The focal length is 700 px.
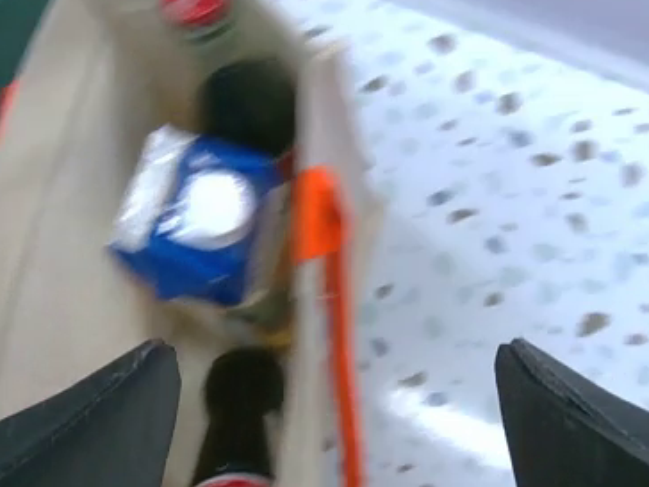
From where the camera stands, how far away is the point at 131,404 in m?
0.12

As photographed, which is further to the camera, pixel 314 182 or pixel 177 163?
pixel 177 163

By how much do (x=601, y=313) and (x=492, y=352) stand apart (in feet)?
0.28

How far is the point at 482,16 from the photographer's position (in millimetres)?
600

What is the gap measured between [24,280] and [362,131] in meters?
0.32

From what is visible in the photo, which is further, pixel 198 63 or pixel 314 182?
pixel 198 63

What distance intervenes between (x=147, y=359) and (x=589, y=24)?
55.5cm

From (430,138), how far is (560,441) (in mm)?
482

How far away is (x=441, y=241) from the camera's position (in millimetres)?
543

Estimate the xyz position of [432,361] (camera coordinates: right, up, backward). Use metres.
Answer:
(0.080, -0.087, -0.515)

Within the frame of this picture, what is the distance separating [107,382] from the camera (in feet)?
0.38

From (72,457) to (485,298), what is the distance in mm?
460

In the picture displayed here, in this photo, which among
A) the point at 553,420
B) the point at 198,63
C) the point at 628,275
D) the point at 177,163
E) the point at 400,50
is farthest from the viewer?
the point at 400,50

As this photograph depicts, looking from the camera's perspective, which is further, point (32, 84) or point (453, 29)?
point (453, 29)

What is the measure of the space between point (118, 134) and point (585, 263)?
0.35 m

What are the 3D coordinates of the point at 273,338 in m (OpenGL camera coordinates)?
(-0.033, -0.061, -0.453)

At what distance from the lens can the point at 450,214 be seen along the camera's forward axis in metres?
0.55

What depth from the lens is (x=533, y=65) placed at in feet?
1.90

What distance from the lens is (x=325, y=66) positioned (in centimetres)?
29.7

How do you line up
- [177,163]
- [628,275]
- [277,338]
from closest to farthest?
[177,163]
[277,338]
[628,275]

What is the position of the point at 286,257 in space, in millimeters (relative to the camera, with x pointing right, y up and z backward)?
(-19, -7, -353)

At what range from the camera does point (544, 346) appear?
1.668ft

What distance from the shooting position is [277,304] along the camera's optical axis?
1.241 ft
